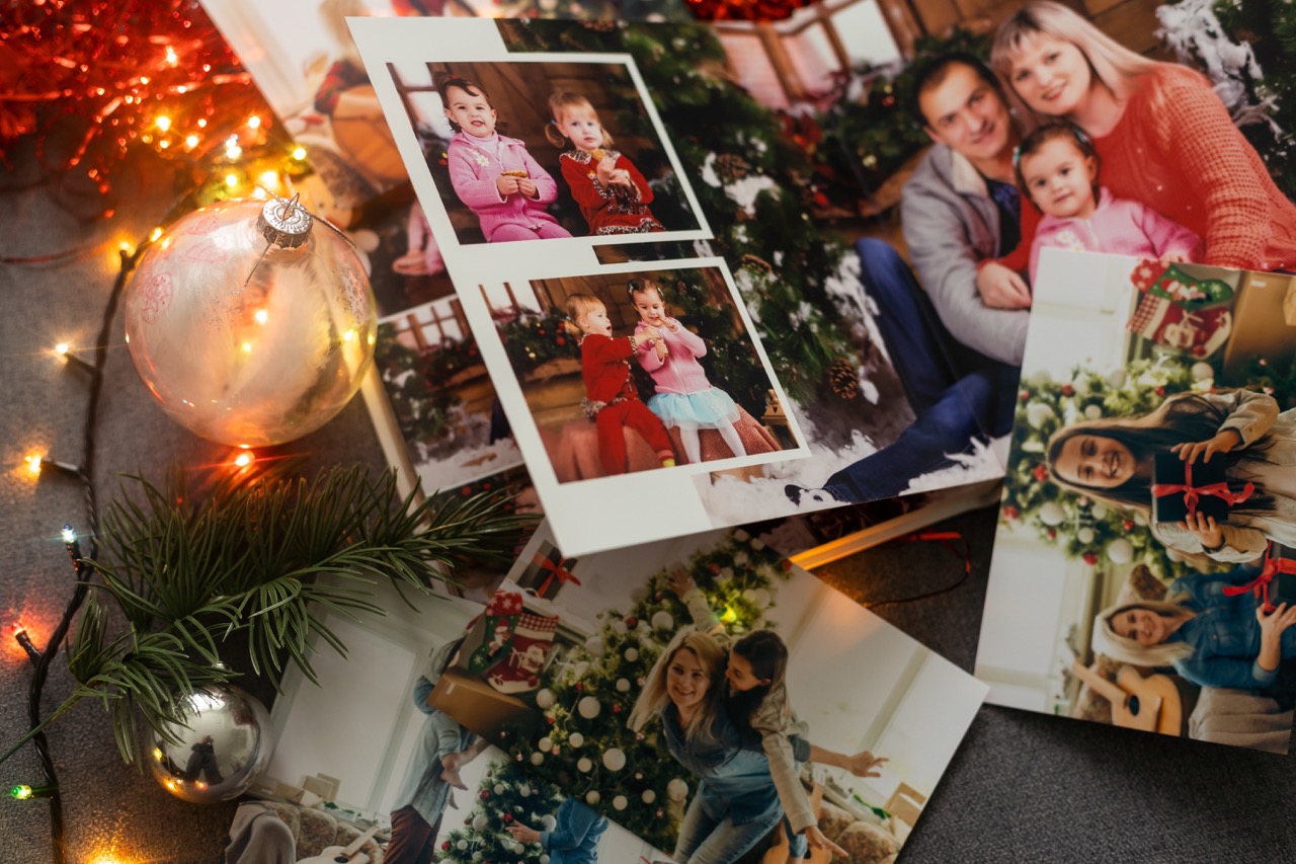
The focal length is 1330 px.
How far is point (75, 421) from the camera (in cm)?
47.4
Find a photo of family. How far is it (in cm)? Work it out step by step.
Position in the image: (711, 698)
Edges: (466, 636), (948, 761)
Size in pixels = √((948 - 466)² + (761 - 636)²) = 498 px
Real size ≈ 17.1 cm
Distance = focal length · real size / size in pixels = 1330 · 17.1 / 498 = 45.7 cm
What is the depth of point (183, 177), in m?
0.504
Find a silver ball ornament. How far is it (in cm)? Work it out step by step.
Position in the image: (251, 323)
Edges: (135, 273), (366, 370)
Size in pixels = √((366 - 135)² + (370 - 273)²) = 251 px
Real size ≈ 7.9 cm
Distance = focal length · real size / size in pixels = 1330 · 7.9 / 251 = 41.9 cm
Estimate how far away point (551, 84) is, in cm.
46.0
